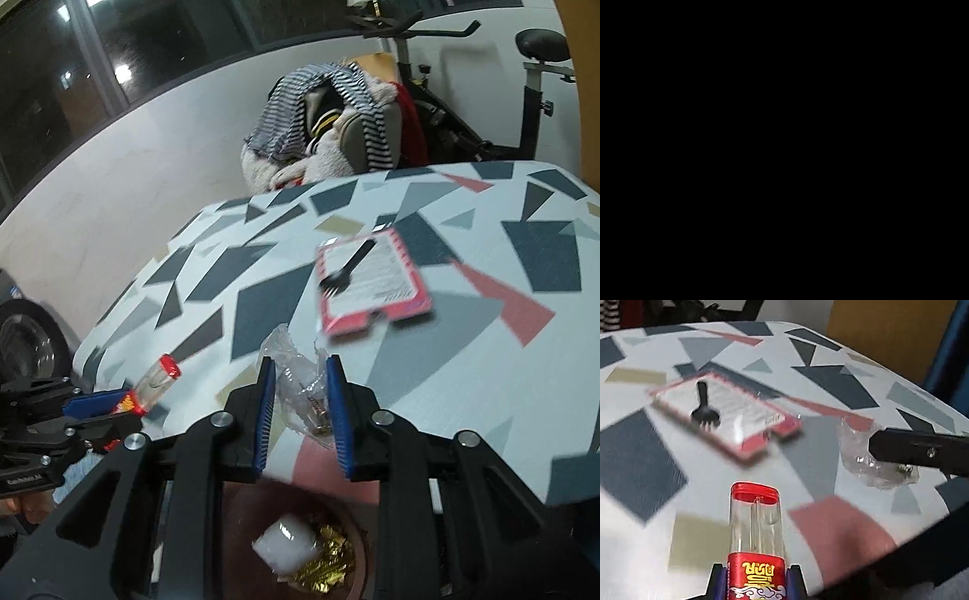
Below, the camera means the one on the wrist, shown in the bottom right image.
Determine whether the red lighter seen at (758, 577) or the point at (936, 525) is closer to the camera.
the red lighter seen at (758, 577)
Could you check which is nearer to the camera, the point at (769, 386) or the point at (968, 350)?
the point at (769, 386)
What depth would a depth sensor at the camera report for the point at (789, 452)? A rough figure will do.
331 millimeters
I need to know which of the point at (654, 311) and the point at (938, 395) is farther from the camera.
the point at (654, 311)
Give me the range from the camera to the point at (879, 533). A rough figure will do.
273 millimeters
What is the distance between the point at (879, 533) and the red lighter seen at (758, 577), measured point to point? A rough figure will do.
190 millimeters
